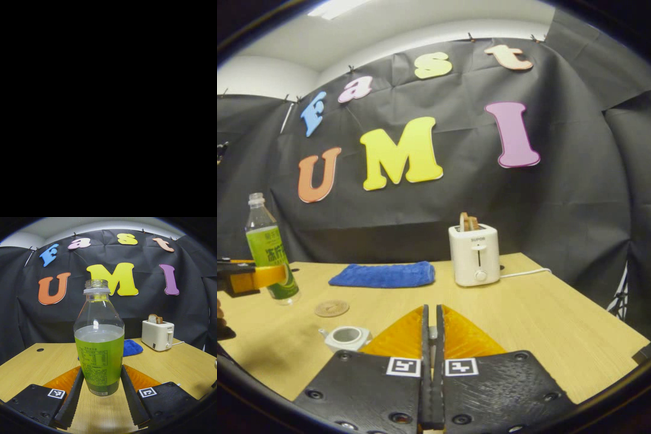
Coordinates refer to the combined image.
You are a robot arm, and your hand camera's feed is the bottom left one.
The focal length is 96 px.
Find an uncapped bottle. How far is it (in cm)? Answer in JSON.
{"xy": [99, 343], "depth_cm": 8.8}
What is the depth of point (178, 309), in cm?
57.9
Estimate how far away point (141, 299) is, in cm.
58.5
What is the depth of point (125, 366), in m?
0.131
